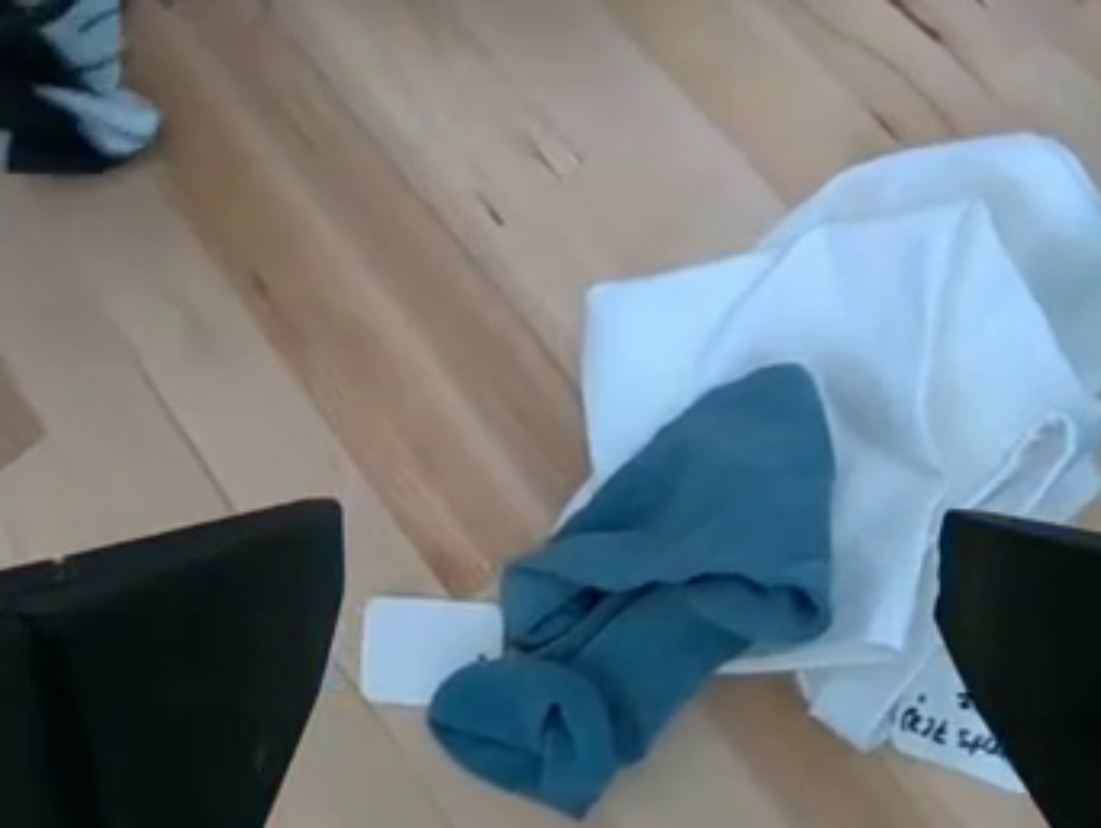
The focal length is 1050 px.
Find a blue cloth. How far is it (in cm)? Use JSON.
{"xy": [658, 578], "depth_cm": 28.1}
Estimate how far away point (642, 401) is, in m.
0.335
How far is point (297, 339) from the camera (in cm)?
38.3
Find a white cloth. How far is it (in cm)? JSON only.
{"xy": [925, 352], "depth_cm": 29.9}
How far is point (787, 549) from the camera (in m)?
0.267
